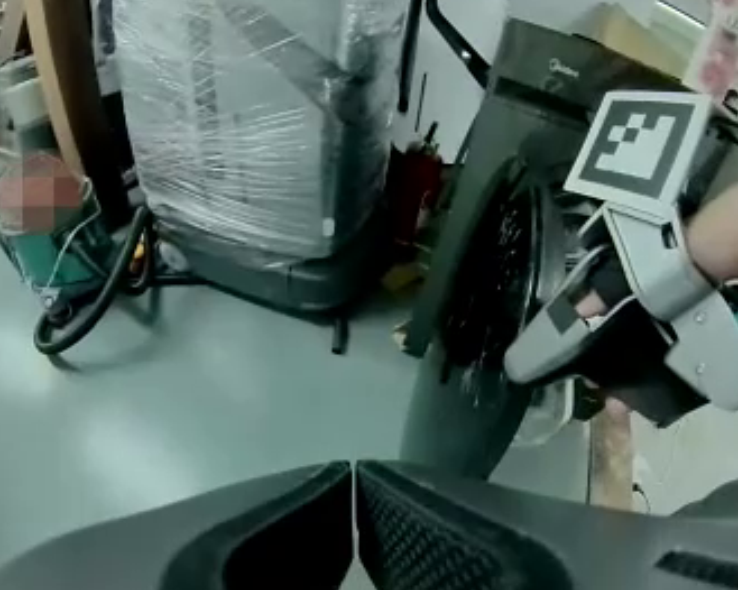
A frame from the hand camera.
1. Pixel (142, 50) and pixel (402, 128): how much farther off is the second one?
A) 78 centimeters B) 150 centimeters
A)
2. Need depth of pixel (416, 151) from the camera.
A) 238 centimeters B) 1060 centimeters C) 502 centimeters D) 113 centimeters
D)
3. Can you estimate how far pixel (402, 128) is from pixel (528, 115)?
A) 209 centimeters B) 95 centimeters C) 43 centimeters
B)
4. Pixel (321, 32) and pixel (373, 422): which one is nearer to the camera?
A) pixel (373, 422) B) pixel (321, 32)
B)
